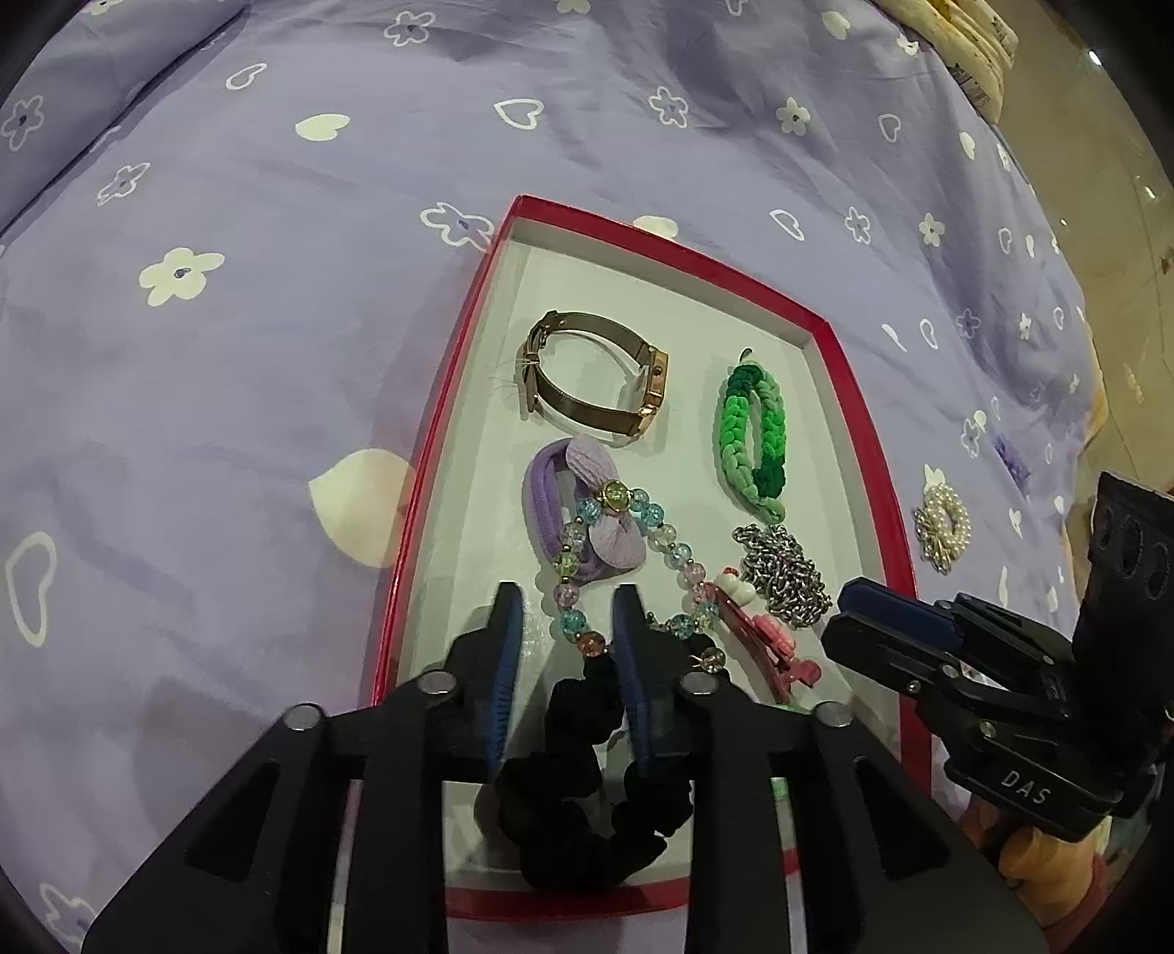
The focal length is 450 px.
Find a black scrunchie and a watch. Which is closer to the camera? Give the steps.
Black scrunchie: pixel (564, 856), depth ≈ 8.8 cm
Watch: pixel (605, 419), depth ≈ 17.1 cm
Comparison: 8.8 < 17.1
Answer: black scrunchie
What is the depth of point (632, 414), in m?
0.168
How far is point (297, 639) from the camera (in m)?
0.105
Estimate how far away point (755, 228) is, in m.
0.298
